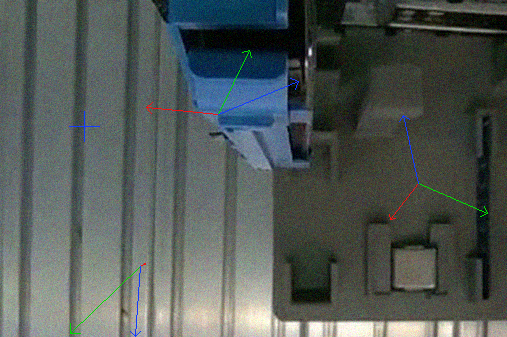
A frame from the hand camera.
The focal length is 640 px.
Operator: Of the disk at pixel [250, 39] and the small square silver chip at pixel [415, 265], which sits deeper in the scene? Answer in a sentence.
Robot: Comparing the disk at pixel [250, 39] with the small square silver chip at pixel [415, 265], the object at greater depth is the small square silver chip.
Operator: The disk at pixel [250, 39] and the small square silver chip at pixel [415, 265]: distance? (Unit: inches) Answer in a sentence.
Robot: The Euclidean distance from the disk at pixel [250, 39] to the small square silver chip at pixel [415, 265] measures 15.0 inches.
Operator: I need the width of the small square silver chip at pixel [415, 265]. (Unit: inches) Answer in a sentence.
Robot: The small square silver chip at pixel [415, 265] measures 1.3 inches across.
